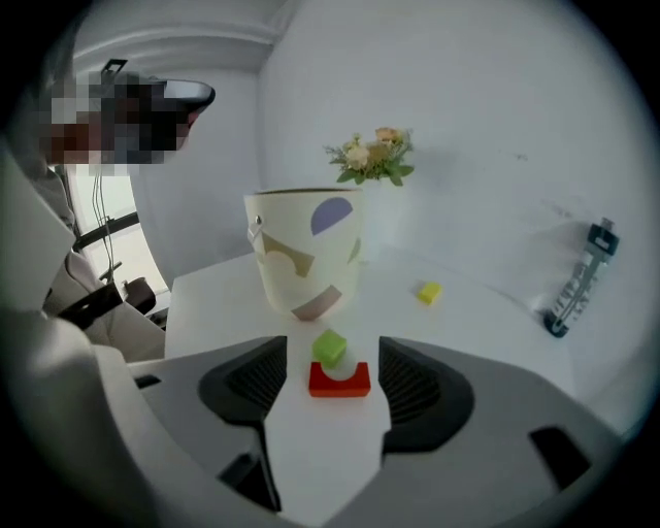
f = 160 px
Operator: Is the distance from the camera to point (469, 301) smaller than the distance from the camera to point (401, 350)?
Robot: No
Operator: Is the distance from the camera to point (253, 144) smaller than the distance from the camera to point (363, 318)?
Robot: No
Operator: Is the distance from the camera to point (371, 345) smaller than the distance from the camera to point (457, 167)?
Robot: Yes
